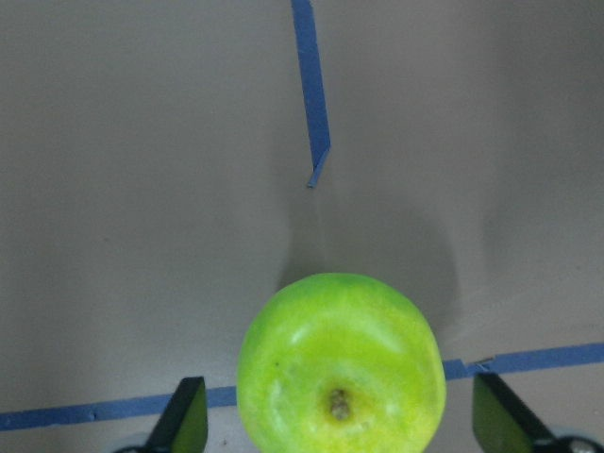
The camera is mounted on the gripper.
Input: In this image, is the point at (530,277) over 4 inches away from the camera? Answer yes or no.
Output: yes
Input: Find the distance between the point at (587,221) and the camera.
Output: Somewhere near 8.1 inches.
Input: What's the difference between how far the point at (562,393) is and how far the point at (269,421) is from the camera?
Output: By about 2.0 inches.
